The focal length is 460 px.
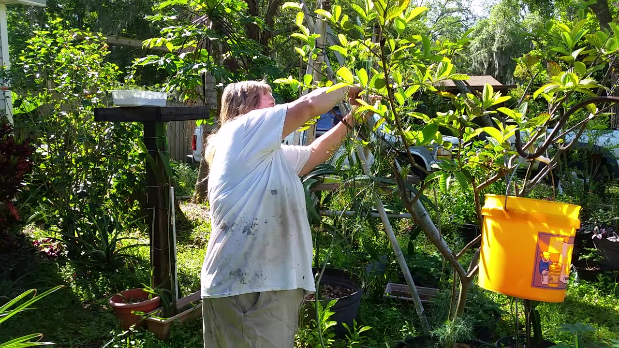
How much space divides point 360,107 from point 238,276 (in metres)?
0.83

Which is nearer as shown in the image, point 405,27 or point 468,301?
point 405,27

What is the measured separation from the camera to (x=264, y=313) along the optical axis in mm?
1836

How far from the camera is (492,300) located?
10.5 ft

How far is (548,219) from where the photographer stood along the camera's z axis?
1.65 metres

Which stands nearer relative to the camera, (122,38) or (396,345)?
(396,345)

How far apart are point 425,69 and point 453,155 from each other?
0.57 meters

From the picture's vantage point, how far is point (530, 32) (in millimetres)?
2213

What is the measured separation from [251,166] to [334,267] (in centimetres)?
211

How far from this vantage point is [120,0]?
1836cm

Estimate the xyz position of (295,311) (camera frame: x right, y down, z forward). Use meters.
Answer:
(-0.06, 0.58, 1.94)

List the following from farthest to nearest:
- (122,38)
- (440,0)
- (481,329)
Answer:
(440,0) > (122,38) > (481,329)

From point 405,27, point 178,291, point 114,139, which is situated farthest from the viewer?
point 114,139

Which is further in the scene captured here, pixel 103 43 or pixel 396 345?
pixel 103 43

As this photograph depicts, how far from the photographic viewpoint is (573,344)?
8.03 ft

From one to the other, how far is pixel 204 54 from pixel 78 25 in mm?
19288

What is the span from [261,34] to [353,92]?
7.39 m

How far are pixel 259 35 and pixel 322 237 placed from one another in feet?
19.8

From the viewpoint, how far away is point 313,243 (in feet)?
14.0

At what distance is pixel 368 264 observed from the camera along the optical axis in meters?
3.53

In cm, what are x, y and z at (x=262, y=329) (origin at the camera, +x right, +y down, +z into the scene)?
(-19, 62, 183)

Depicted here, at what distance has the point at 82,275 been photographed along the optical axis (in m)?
3.96

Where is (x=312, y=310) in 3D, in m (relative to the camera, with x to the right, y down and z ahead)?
(0.02, 0.92, 3.08)
